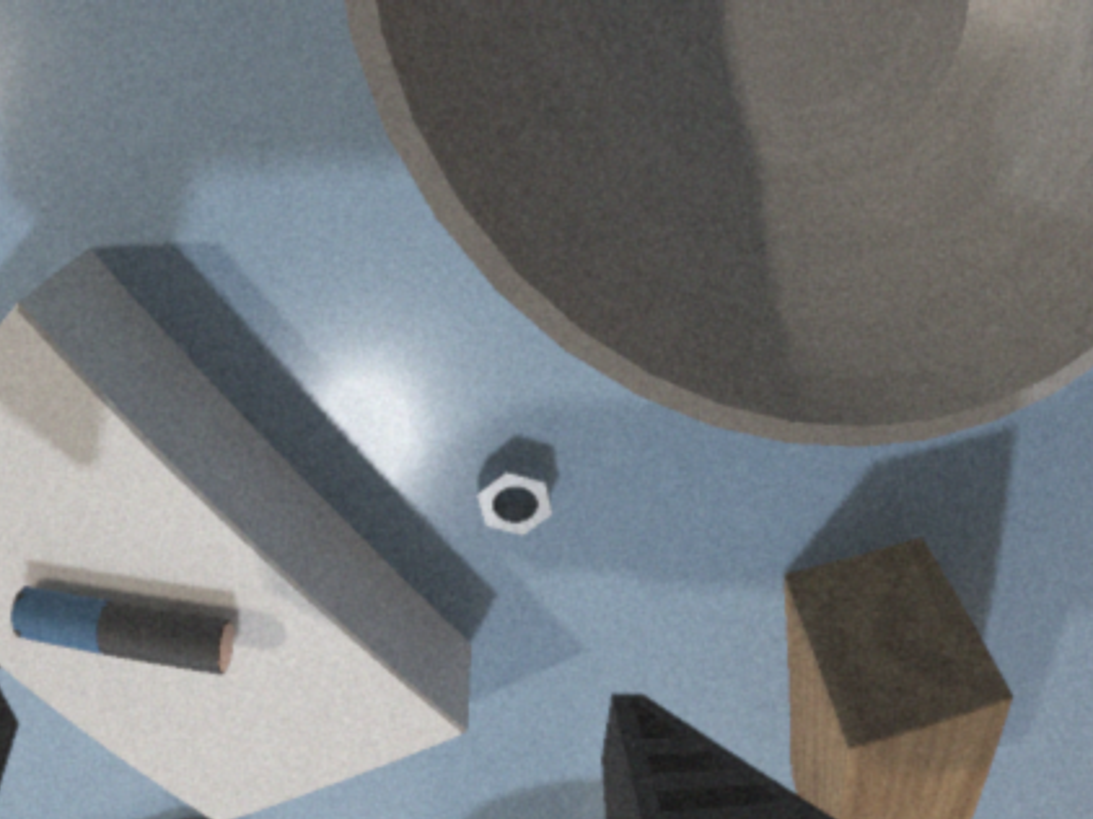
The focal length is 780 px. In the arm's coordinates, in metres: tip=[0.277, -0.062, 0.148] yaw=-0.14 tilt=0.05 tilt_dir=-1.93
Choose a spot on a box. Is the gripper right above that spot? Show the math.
Box: at (172, 524)
Where the gripper would land: (346, 462)
Error right in the image ≈ -0.026 m
Error up in the image ≈ 0.004 m
Image right, in the arm's axes = (cos(yaw), sin(yaw)) = (cos(-0.14), sin(-0.14)) = (0.990, -0.140)
Image up, in the arm's axes = (-sin(yaw), cos(yaw)) = (0.140, 0.990)
Move = error right * image right + error up * image up = -0.026 * (0.990, -0.140) + 0.004 * (0.140, 0.990) = (-0.025, 0.008) m
Target = tip + move = (0.277, -0.062) + (-0.025, 0.008) = (0.252, -0.054) m
Length of the move = sqrt((-0.025)^2 + 0.008^2) = 0.026 m
Lined up (within 0.02 m)? 0.026 >= 0.02, so no
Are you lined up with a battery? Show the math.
Battery: at (123, 631)
Where the gripper would land: (346, 462)
Error right in the image ≈ -0.038 m
Error up in the image ≈ -0.013 m
Image right, in the arm's axes = (cos(yaw), sin(yaw)) = (cos(-0.14), sin(-0.14)) = (0.990, -0.140)
Image up, in the arm's axes = (-sin(yaw), cos(yaw)) = (0.140, 0.990)
Move = error right * image right + error up * image up = -0.038 * (0.990, -0.140) + (-0.013) * (0.140, 0.990) = (-0.039, -0.008) m
Target = tip + move = (0.277, -0.062) + (-0.039, -0.008) = (0.238, -0.070) m
Length of the move = sqrt((-0.039)^2 + (-0.008)^2) = 0.040 m
Lined up (within 0.02 m)? 0.040 >= 0.02, so no
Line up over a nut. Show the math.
Nut: at (521, 509)
Where the gripper would land: (346, 462)
Error right in the image ≈ 0.035 m
Error up in the image ≈ -0.009 m
Image right, in the arm's axes = (cos(yaw), sin(yaw)) = (cos(-0.14), sin(-0.14)) = (0.990, -0.140)
Image up, in the arm's axes = (-sin(yaw), cos(yaw)) = (0.140, 0.990)
Move = error right * image right + error up * image up = 0.035 * (0.990, -0.140) + (-0.009) * (0.140, 0.990) = (0.033, -0.014) m
Target = tip + move = (0.277, -0.062) + (0.033, -0.014) = (0.310, -0.076) m
Length of the move = sqrt(0.033^2 + (-0.014)^2) = 0.036 m
Lined up already (within 0.02 m)? 0.036 >= 0.02, so no
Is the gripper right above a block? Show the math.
Block: at (892, 701)
Where the gripper would land: (346, 462)
Error right in the image ≈ 0.105 m
Error up in the image ≈ -0.026 m
Image right, in the arm's axes = (cos(yaw), sin(yaw)) = (cos(-0.14), sin(-0.14)) = (0.990, -0.140)
Image up, in the arm's axes = (-sin(yaw), cos(yaw)) = (0.140, 0.990)
Move = error right * image right + error up * image up = 0.105 * (0.990, -0.140) + (-0.026) * (0.140, 0.990) = (0.100, -0.040) m
Target = tip + move = (0.277, -0.062) + (0.100, -0.040) = (0.377, -0.102) m
Length of the move = sqrt(0.100^2 + (-0.040)^2) = 0.108 m
Lined up (within 0.02 m)? 0.108 >= 0.02, so no
